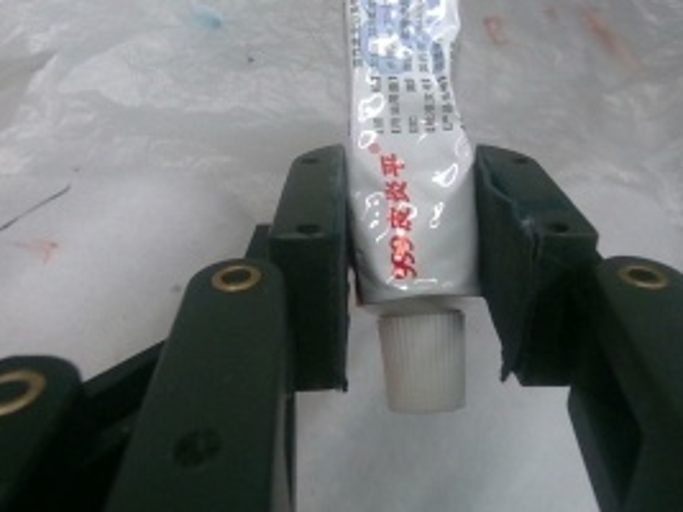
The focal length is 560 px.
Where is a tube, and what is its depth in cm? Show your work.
Location: (410, 147)
Opposite edges: (350, 170), (472, 162)
Size in pixels = sqrt((472 - 350)^2 + (170 - 162)^2) = 122 px
True size ≈ 2.0 cm
Depth = focal length * true size / size in pixels = 560 * 2.0 / 122 = 9.2 cm
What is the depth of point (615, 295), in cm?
6.6
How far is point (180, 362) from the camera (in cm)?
5.7
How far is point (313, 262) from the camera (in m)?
0.073
